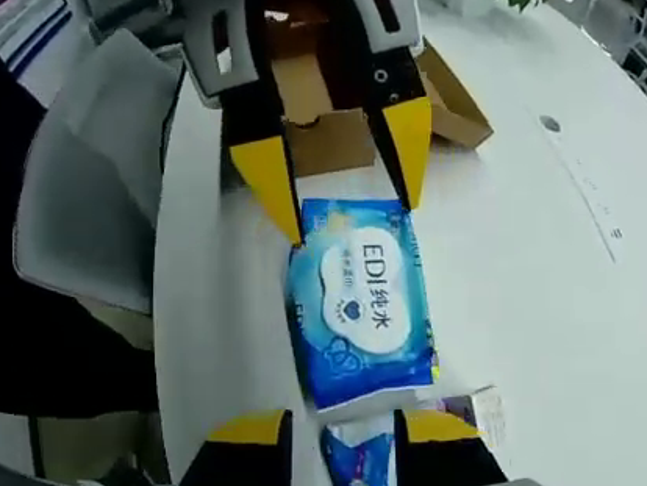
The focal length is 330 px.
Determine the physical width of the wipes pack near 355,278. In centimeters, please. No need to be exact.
My estimate is 11 centimeters.
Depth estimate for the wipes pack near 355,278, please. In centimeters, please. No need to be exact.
Looks like 28 centimeters.
